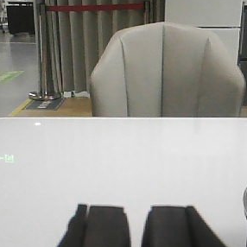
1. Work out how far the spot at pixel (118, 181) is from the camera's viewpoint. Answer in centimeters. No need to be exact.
62
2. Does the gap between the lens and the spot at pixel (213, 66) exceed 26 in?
yes
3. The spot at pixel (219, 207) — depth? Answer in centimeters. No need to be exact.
54
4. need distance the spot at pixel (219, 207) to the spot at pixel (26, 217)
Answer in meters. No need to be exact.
0.24
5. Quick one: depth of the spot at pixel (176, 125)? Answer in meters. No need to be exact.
0.86
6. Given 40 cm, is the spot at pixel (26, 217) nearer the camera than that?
no
